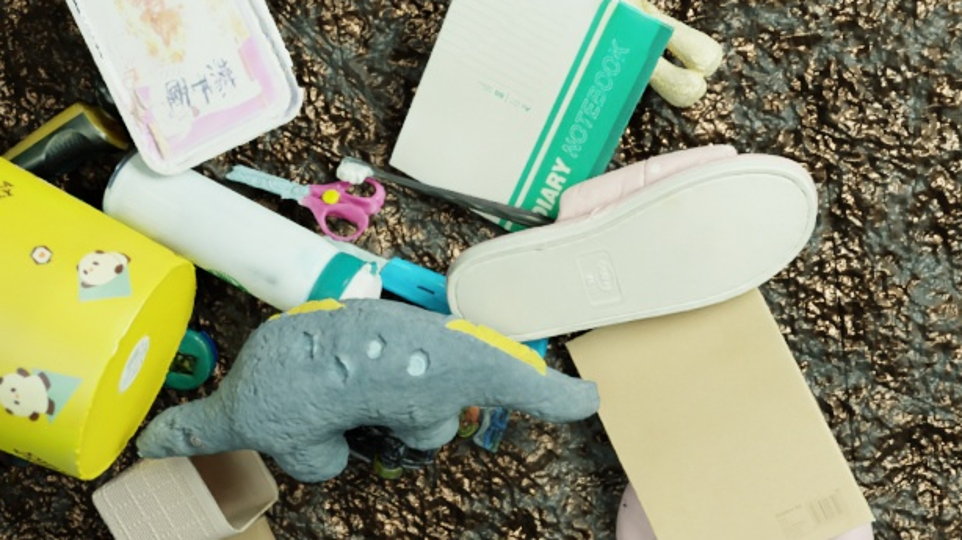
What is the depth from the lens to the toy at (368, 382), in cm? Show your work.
Edge pixels: (137, 449), (538, 356)
Actual size across the line of sight ≈ 30.1 cm
Size in pixels = √((538 − 137)² + (449 − 356)²) = 412 px
Focal length ≈ 1440 px
Distance = focal length × actual size ÷ size in pixels = 1440 × 30.1 ÷ 412 = 105.2 cm
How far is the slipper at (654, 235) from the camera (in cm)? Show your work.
Edge pixels: (456, 316), (815, 186)
Actual size across the line of sight ≈ 27.5 cm
Size in pixels = √((815 − 456)² + (316 − 186)²) = 382 px
Distance = focal length × actual size ÷ size in pixels = 1440 × 27.5 ÷ 382 = 103.7 cm
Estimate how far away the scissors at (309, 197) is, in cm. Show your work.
Edge pixels: (224, 177), (385, 197)
Actual size across the line of sight ≈ 12.6 cm
Size in pixels = √((385 − 224)² + (197 − 177)²) = 162 px
Distance = focal length × actual size ÷ size in pixels = 1440 × 12.6 ÷ 162 = 112.0 cm
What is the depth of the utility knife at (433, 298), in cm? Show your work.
Edge pixels: (326, 267), (549, 343)
Actual size across the line of sight ≈ 18.2 cm
Size in pixels = √((549 − 326)² + (343 − 267)²) = 236 px
Distance = focal length × actual size ÷ size in pixels = 1440 × 18.2 ÷ 236 = 111.1 cm
